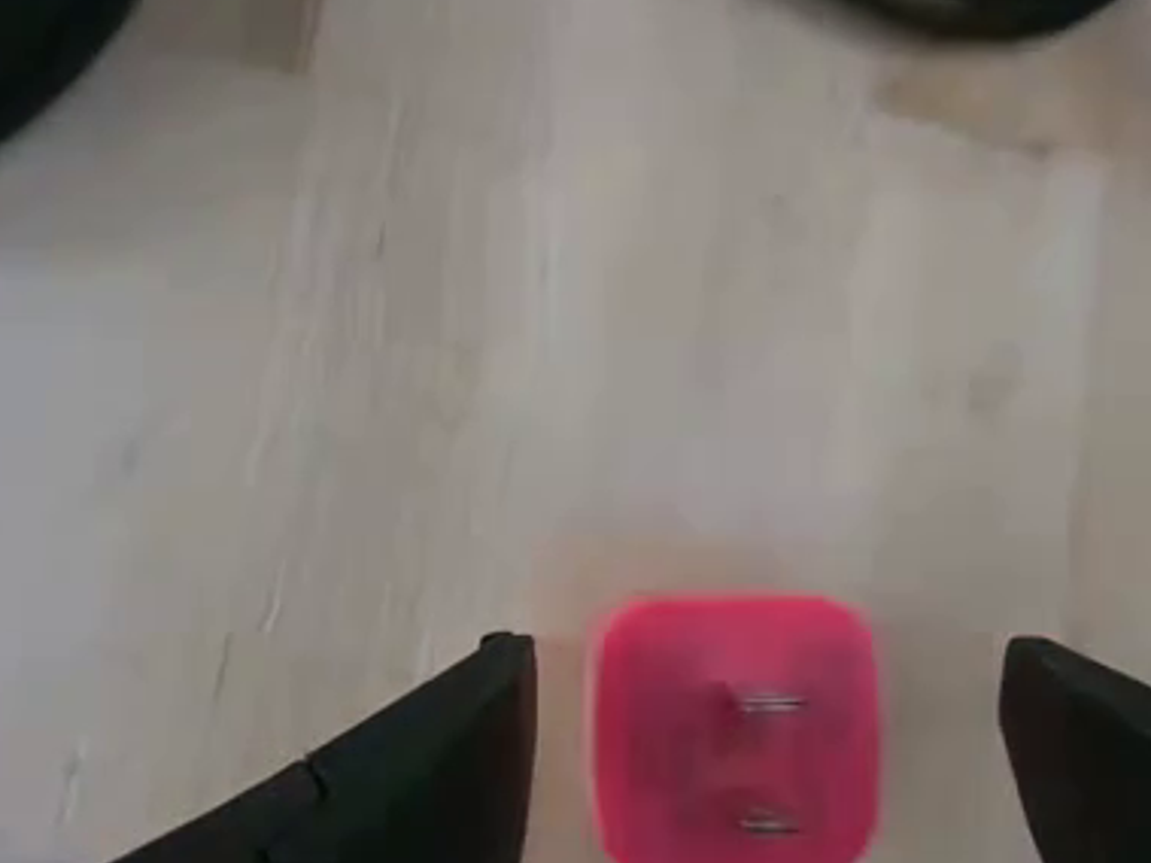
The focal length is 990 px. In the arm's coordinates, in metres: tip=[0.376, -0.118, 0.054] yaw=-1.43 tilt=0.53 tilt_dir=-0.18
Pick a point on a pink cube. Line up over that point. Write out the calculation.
Pink cube: pixel (739, 733)
Where the gripper would land: (768, 677)
Gap right in the picture ~ -0.003 m
Gap up in the picture ~ -0.006 m
Picture right, in the arm's axes = (cos(yaw), sin(yaw)) = (cos(-1.43), sin(-1.43)) = (0.140, -0.990)
Picture up, in the arm's axes = (-sin(yaw), cos(yaw)) = (0.990, 0.140)
Move = gap right * picture right + gap up * picture up = -0.003 * (0.140, -0.990) + (-0.006) * (0.990, 0.140) = (-0.006, 0.002) m
Target = tip + move = (0.376, -0.118) + (-0.006, 0.002) = (0.370, -0.116) m
Length of the move = sqrt((-0.006)**2 + 0.002**2) = 0.006 m
Lined up to begin with (within 0.02 m)? 0.006 < 0.02, so yes
